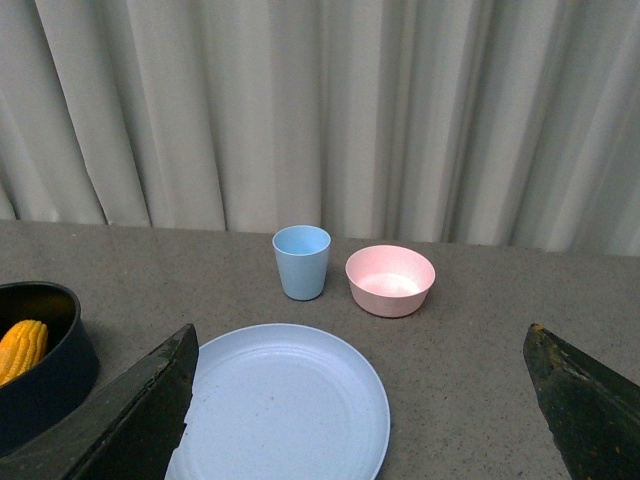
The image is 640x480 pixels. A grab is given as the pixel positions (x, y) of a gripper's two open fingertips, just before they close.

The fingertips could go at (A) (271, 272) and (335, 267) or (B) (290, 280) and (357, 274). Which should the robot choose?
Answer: A

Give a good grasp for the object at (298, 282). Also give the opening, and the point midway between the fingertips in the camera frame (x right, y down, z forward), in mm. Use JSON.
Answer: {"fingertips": [[270, 273], [336, 267]], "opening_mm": 87, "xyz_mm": [-22, 34, 525]}

